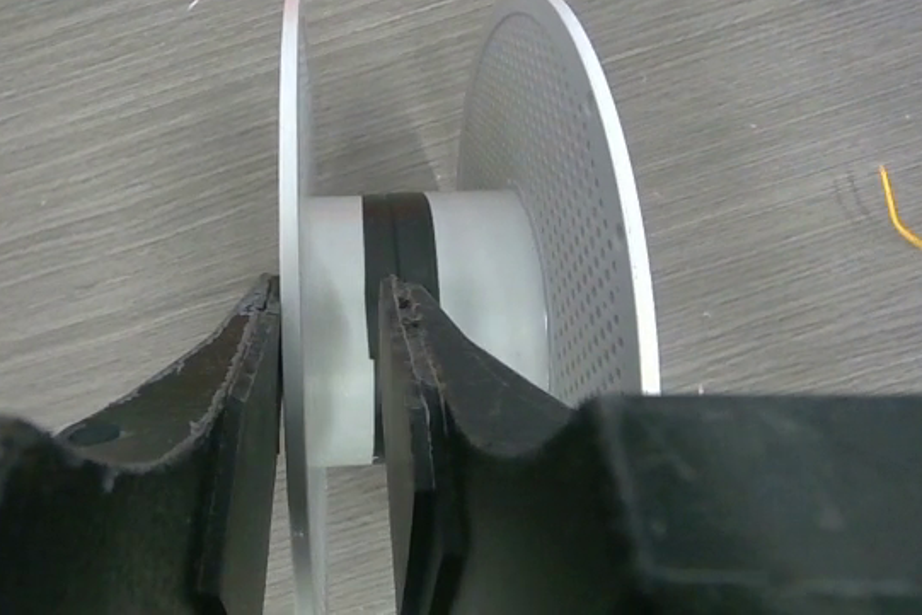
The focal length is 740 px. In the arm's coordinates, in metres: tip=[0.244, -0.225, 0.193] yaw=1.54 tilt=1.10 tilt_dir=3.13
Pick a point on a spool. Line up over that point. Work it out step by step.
Spool: at (524, 244)
Where the gripper would land: (358, 342)
Offset right in the image ≈ 0.045 m
Offset up in the image ≈ 0.018 m
Image right, in the arm's axes = (cos(yaw), sin(yaw)) = (cos(1.54), sin(1.54)) = (0.031, 1.000)
Image up, in the arm's axes = (-sin(yaw), cos(yaw)) = (-1.000, 0.031)
Move = offset right × image right + offset up × image up = 0.045 × (0.031, 1.000) + 0.018 × (-1.000, 0.031) = (-0.017, 0.046) m
Goal = tip + move = (0.244, -0.225) + (-0.017, 0.046) = (0.227, -0.179) m
Length of the move = √((-0.017)² + 0.046²) = 0.049 m
Lined up already (within 0.02 m)? 0.049 ≥ 0.02, so no
